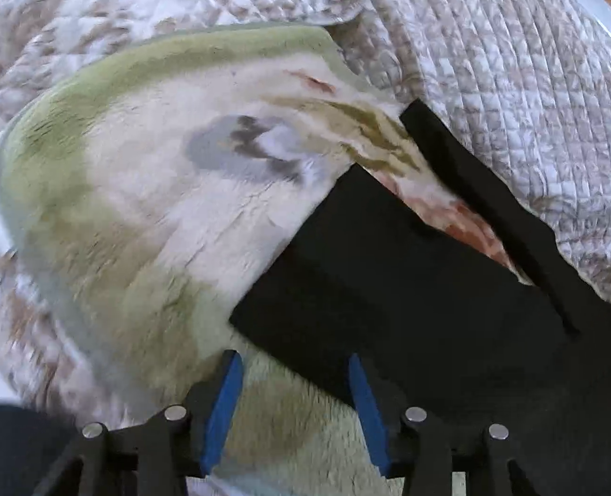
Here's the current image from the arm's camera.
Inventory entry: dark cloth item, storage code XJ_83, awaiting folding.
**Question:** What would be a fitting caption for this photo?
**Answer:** A gripper reaches toward a dark garment or cloth spread over a soft patterned blanket.

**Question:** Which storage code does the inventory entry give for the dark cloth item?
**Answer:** The storage code given is XJ_83.

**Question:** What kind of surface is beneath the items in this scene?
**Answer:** They are lying on a quilted, patterned cover that looks like a bedspread.

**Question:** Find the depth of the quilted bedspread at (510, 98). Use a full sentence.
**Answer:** Seen from the camera, the quilted bedspread at (510, 98) lies at a depth of 351 millimeters.

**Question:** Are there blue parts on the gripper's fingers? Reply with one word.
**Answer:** Yes

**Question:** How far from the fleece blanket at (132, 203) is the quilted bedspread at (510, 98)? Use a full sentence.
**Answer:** A string stretched from the quilted bedspread at (510, 98) to the fleece blanket at (132, 203) would measure 542 millimeters.

